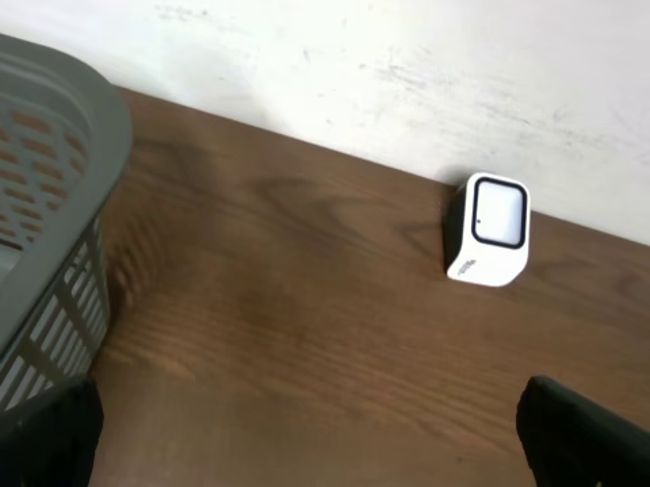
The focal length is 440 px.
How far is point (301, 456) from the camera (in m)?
0.431
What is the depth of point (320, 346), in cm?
49.0
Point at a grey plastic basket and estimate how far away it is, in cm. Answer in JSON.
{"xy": [0, 134], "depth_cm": 33.4}
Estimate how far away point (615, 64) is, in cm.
45.4
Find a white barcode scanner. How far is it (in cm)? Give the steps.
Pixel: (488, 210)
Opposite edges: (483, 284), (491, 174)
Apparent size = sqrt((491 - 483)**2 + (284 - 174)**2) = 110 px
Actual size ~ 13.8 cm
Distance from the camera = focal length * actual size / apparent size = 440 * 13.8 / 110 = 55.2 cm
